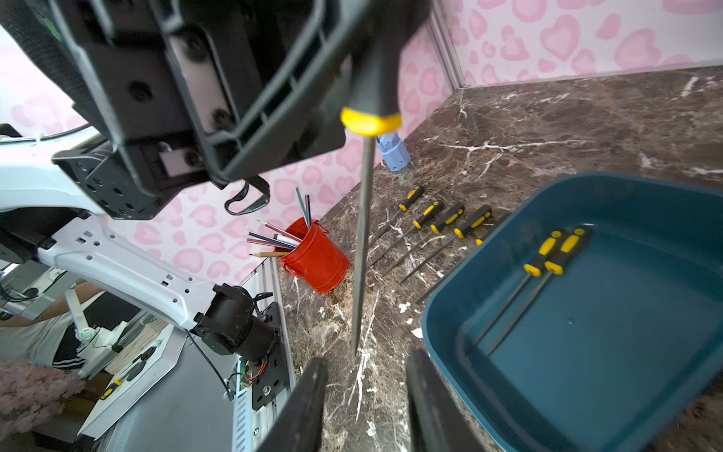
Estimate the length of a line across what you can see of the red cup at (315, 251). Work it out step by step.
True span ≈ 8.8 cm
Opposite edges: (295, 276), (328, 238)
Span in the image = √((328 - 295)² + (276 - 238)²) = 50 px
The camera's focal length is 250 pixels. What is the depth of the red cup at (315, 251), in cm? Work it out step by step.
Depth = focal length × true span / span in the image = 250 × 8.8 / 50 = 44.0 cm
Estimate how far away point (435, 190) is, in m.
0.503
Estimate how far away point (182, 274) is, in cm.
38.9
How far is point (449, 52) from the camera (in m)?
0.711
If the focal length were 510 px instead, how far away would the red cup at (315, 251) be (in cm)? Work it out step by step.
Depth = focal length × true span / span in the image = 510 × 8.8 / 50 = 89.8 cm
